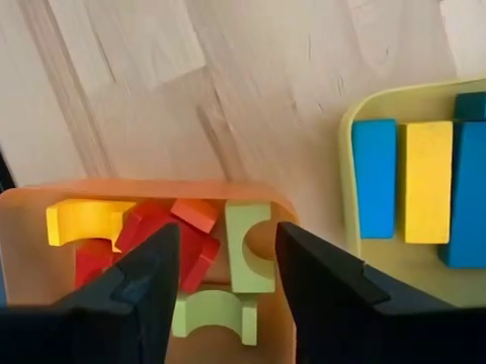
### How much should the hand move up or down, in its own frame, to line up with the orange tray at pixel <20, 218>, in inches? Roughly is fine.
down 2 inches

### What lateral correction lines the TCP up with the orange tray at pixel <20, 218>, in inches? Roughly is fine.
left 5 inches

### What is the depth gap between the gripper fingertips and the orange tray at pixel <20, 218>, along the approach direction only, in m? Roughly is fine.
0.10 metres

